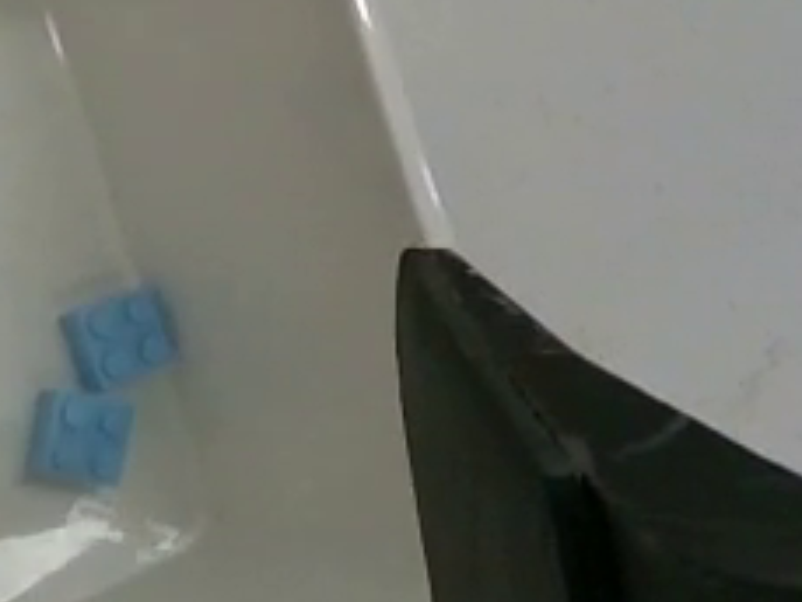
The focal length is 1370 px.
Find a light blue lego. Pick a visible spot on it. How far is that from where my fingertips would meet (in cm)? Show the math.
Where the fingertips would meet: pixel (187, 277), depth ~ 14.9 cm
Light blue lego: pixel (120, 334), depth ~ 26.6 cm
Forward = object depth - fingertip depth = 26.6 - 14.9 = 11.7 cm
Right of the fingertips ~ -1.8 cm
Down from the fingertips ~ 2.4 cm
Straight-line distance = sqrt(forward**2 + right**2 + down**2) = sqrt(11.7**2 + (-1.8)**2 + 2.4**2) = 12.1 cm
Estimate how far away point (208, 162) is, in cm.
24.7
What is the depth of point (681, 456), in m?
0.09
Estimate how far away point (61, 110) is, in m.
0.28
